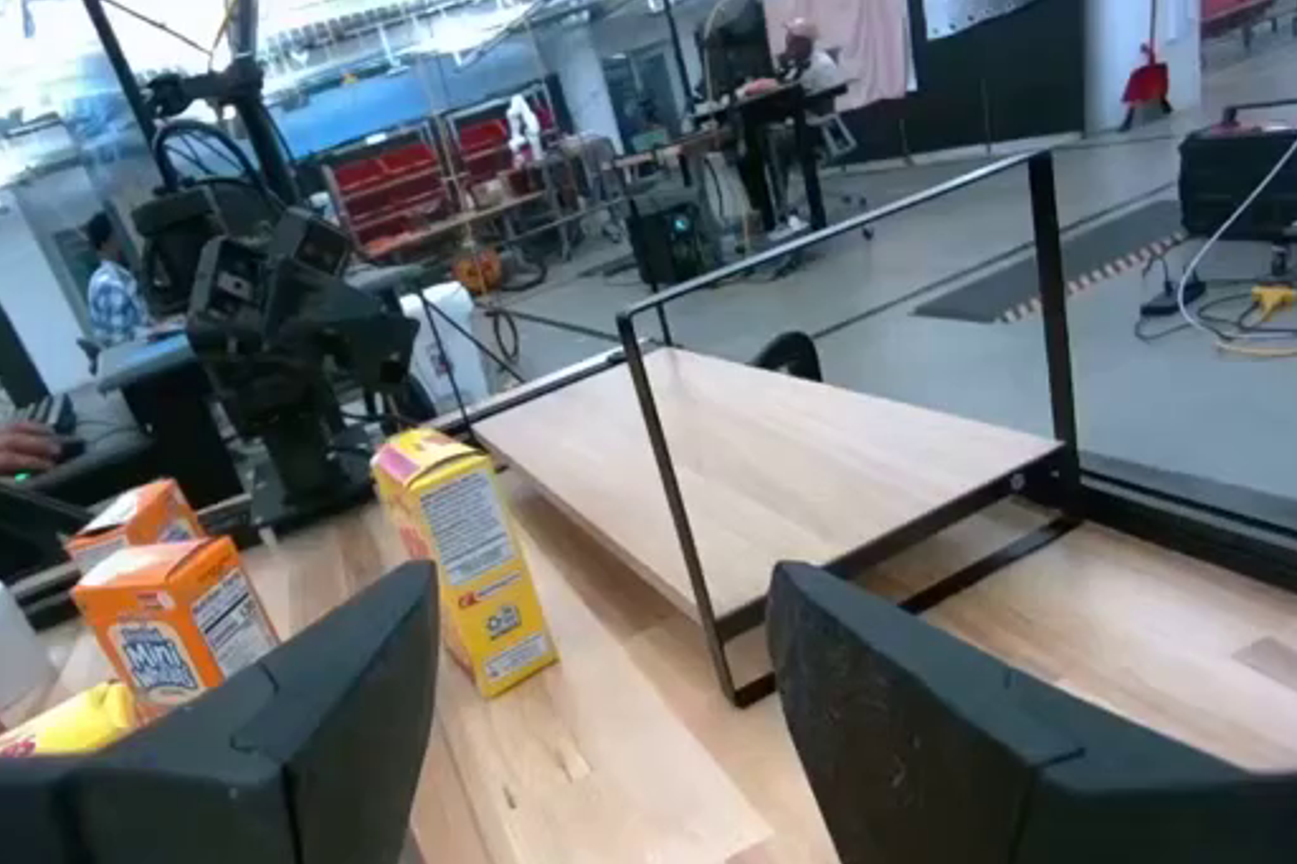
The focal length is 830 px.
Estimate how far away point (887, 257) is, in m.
4.069
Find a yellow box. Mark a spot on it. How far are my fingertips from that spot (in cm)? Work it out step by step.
Where the fingertips would meet: pixel (612, 603), depth: about 10.9 cm
Yellow box: pixel (434, 475), depth: about 38.3 cm
Ahead = object depth - fingertip depth = 38.3 - 10.9 = 27.4 cm
Right of the fingertips: about -5.6 cm
Down from the fingertips: about -1.3 cm
Straight-line distance = sqrt(ahead^2 + right^2 + down^2) = sqrt(27.4^2 + (-5.6)^2 + (-1.3)^2) = 28.0 cm
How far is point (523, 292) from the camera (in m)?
5.020
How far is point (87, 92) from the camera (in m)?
4.267
